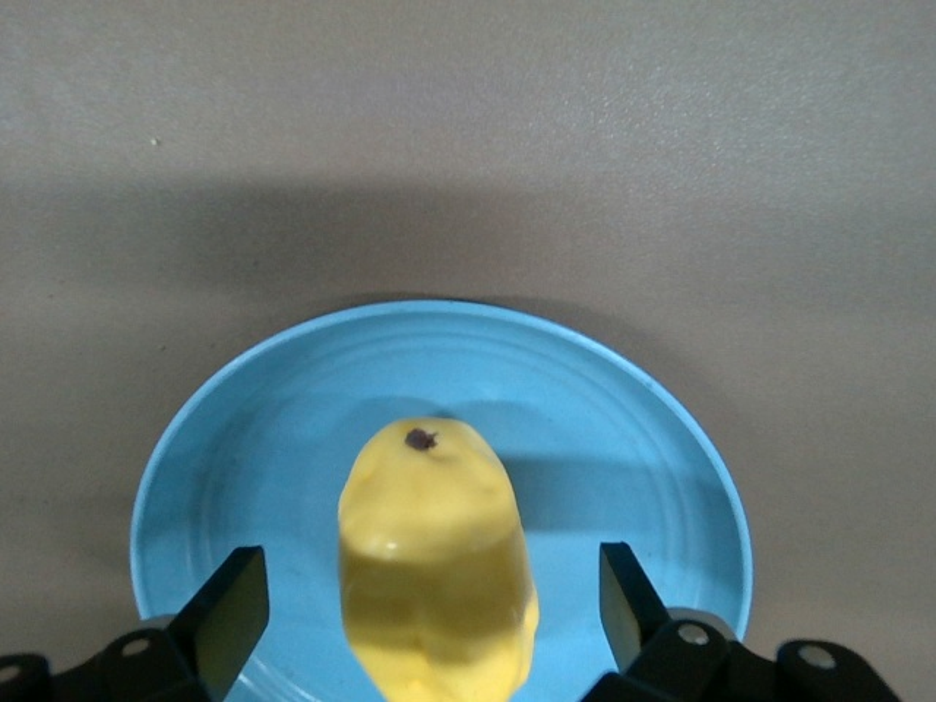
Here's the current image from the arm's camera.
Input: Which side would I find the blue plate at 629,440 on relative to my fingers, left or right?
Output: right
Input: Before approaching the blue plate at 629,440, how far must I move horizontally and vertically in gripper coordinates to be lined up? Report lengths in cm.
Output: right: 6.0 / up: 3.1
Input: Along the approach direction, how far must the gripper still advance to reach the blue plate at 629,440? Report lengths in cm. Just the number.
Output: 1.6
